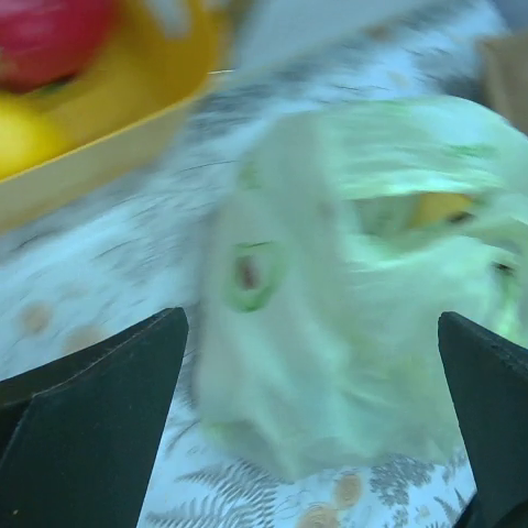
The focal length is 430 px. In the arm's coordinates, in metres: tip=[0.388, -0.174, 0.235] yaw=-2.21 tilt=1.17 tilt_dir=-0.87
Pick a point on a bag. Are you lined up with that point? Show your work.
Bag: at (375, 217)
Going straight down, the gripper lands at: (179, 348)
Offset right in the picture ≈ 0.094 m
Offset up in the picture ≈ 0.082 m
Picture right, in the arm's axes = (cos(yaw), sin(yaw)) = (cos(-2.21), sin(-2.21)) = (-0.597, -0.803)
Picture up, in the arm's axes = (-sin(yaw), cos(yaw)) = (0.803, -0.597)
Move = offset right * picture right + offset up * picture up = 0.094 * (-0.597, -0.803) + 0.082 * (0.803, -0.597) = (0.010, -0.124) m
New position = tip + move = (0.388, -0.174) + (0.010, -0.124) = (0.398, -0.298) m
Length of the move = sqrt(0.010^2 + (-0.124)^2) = 0.124 m
Lined up (within 0.02 m)? 0.124 >= 0.02, so no
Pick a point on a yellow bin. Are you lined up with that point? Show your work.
Yellow bin: at (123, 109)
Going straight down, the gripper lands at: (179, 348)
Offset right in the picture ≈ -0.060 m
Offset up in the picture ≈ 0.185 m
Picture right, in the arm's axes = (cos(yaw), sin(yaw)) = (cos(-2.21), sin(-2.21)) = (-0.597, -0.803)
Picture up, in the arm's axes = (-sin(yaw), cos(yaw)) = (0.803, -0.597)
Move = offset right * picture right + offset up * picture up = -0.060 * (-0.597, -0.803) + 0.185 * (0.803, -0.597) = (0.184, -0.062) m
New position = tip + move = (0.388, -0.174) + (0.184, -0.062) = (0.572, -0.236) m
Length of the move = sqrt(0.184^2 + (-0.062)^2) = 0.194 m
Lined up (within 0.02 m)? 0.194 >= 0.02, so no
